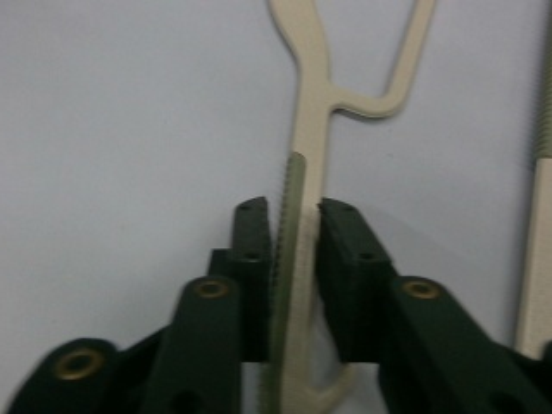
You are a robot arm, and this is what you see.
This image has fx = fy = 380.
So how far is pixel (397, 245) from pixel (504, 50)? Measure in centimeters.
I'd say 8.8 centimeters.
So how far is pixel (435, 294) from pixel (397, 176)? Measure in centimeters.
I'd say 5.9 centimeters.
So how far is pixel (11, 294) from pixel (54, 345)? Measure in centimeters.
I'd say 2.0 centimeters.
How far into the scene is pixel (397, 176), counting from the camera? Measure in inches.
I'd say 4.7 inches.
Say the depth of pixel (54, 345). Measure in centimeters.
Approximately 9.7 centimeters.
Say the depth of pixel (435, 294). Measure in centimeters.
The depth is 6.7 centimeters.
